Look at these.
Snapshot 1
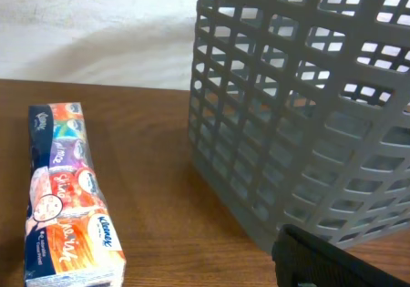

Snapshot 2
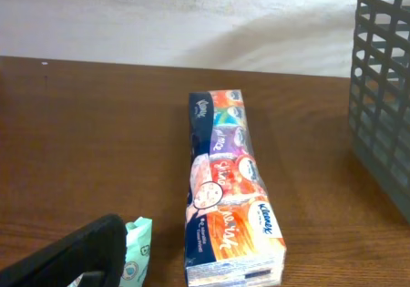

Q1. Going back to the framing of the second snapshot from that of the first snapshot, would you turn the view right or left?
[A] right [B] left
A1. [B] left

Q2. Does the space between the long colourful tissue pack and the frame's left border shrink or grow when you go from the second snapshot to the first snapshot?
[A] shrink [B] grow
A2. [A] shrink

